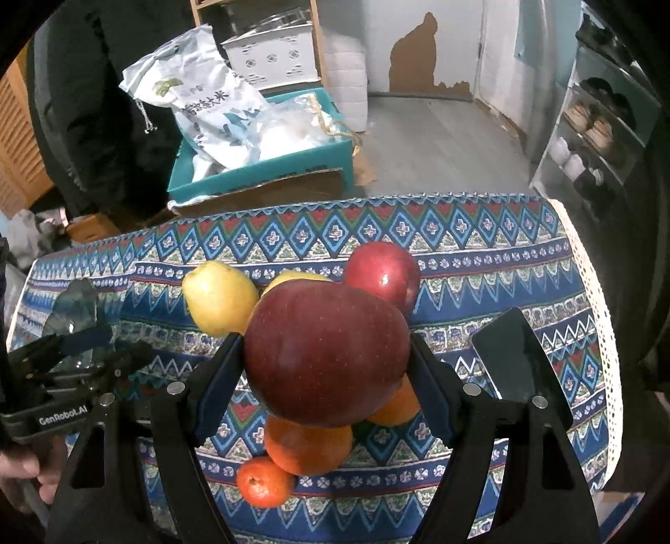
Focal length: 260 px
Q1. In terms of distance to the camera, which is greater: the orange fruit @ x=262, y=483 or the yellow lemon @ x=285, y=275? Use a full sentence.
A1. Between the orange fruit @ x=262, y=483 and the yellow lemon @ x=285, y=275, the one lying at greater depth is the yellow lemon.

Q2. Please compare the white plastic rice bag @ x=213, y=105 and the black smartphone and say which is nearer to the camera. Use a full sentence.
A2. Of the black smartphone and the white plastic rice bag @ x=213, y=105, the one nearer the lens is the black smartphone.

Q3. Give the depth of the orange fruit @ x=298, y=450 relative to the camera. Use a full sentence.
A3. The orange fruit @ x=298, y=450 lies at roughly 14.5 cm from the camera.

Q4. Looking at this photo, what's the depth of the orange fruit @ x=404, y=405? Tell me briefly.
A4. The orange fruit @ x=404, y=405 is at a depth of 16.0 cm.

